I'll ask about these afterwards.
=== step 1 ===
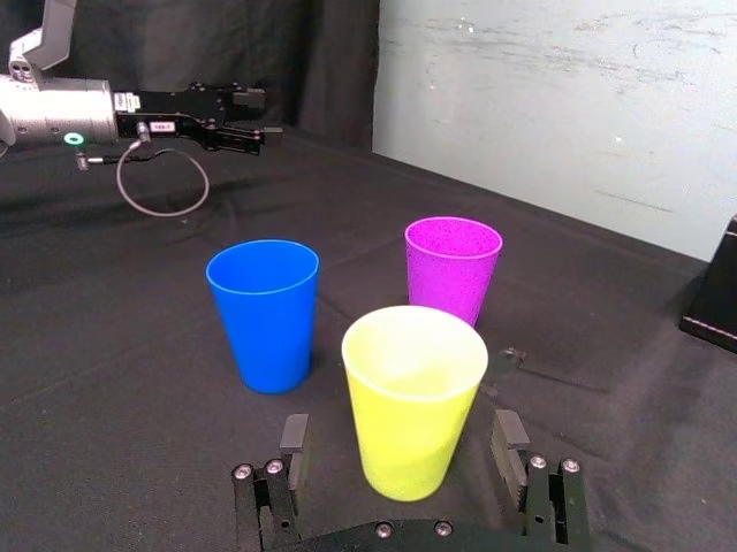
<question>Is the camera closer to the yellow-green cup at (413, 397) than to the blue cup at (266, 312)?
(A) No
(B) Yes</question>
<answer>B</answer>
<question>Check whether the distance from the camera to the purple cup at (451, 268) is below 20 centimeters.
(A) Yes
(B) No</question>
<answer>B</answer>
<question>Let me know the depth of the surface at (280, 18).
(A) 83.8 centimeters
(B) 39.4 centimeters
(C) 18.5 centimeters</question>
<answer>A</answer>
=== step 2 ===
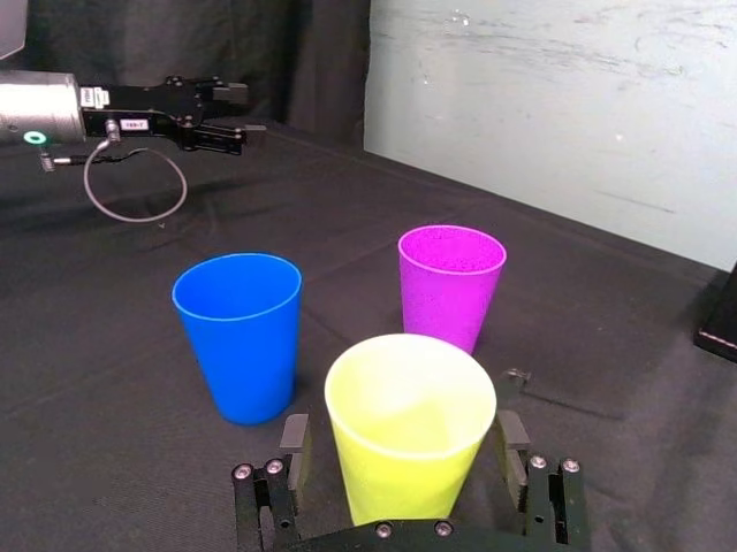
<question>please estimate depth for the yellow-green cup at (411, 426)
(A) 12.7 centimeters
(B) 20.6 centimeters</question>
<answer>B</answer>
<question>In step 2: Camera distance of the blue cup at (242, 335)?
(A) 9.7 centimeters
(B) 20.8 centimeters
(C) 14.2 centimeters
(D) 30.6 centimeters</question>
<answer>B</answer>
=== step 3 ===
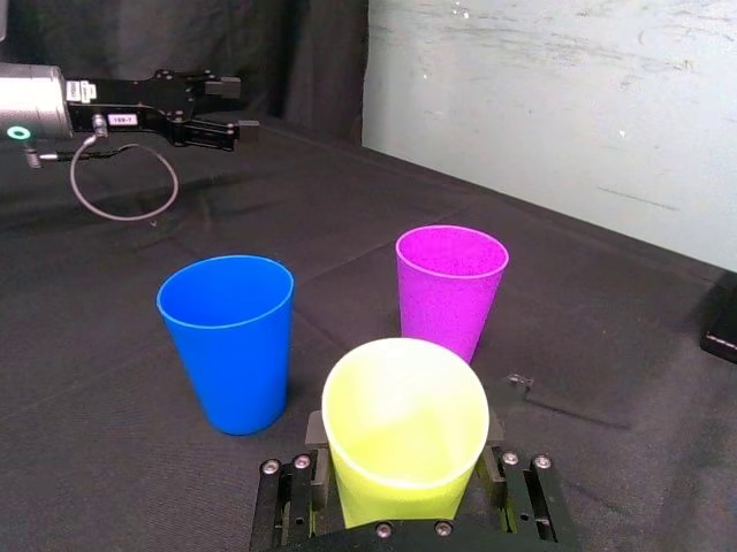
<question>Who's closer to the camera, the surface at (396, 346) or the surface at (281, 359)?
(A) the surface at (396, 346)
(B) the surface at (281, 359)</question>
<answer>A</answer>
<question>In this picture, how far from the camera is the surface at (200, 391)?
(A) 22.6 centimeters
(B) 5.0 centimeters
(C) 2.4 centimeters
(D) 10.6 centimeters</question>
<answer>A</answer>
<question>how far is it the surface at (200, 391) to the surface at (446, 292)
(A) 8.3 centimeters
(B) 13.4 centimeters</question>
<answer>B</answer>
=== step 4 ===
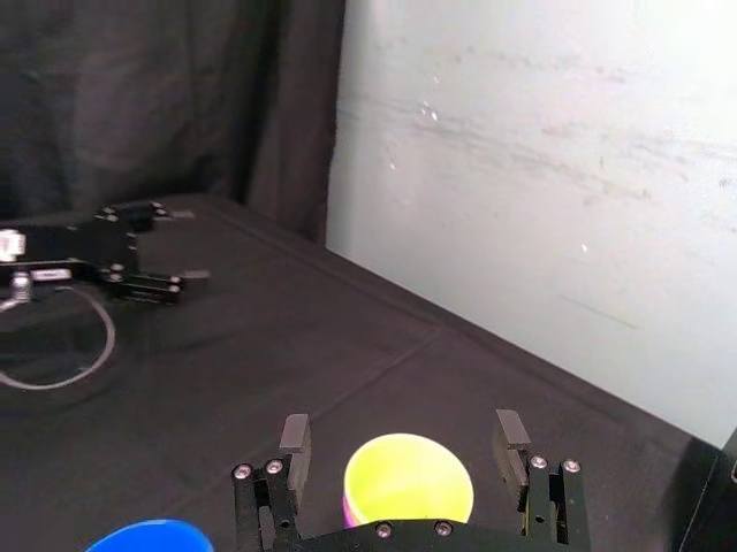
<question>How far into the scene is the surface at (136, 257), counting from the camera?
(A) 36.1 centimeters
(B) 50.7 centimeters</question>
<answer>A</answer>
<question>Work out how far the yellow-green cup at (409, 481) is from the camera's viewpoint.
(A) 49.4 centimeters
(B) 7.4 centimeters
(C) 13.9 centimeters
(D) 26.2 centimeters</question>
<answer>D</answer>
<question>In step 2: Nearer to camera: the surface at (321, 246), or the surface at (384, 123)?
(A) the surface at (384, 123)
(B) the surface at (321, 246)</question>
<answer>B</answer>
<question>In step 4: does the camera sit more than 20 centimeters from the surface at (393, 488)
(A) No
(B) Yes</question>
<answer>B</answer>
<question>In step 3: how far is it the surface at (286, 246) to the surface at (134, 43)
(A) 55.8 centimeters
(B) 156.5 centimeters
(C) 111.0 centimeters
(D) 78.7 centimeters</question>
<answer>A</answer>
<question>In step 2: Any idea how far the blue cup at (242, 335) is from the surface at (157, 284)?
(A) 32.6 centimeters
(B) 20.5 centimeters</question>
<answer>B</answer>
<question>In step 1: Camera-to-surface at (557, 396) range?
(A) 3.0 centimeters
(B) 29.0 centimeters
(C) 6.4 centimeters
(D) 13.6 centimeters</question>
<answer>B</answer>
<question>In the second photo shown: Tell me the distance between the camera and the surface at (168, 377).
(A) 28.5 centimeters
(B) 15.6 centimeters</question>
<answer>A</answer>
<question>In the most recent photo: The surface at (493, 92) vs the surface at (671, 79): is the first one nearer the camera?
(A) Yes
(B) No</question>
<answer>B</answer>
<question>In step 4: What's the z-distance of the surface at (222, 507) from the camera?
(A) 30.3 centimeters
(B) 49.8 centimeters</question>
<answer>A</answer>
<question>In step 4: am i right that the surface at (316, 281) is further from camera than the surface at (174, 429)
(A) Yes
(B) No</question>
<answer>A</answer>
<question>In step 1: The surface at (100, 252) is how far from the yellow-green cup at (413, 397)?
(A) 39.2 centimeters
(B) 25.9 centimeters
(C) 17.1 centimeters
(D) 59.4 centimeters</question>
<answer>A</answer>
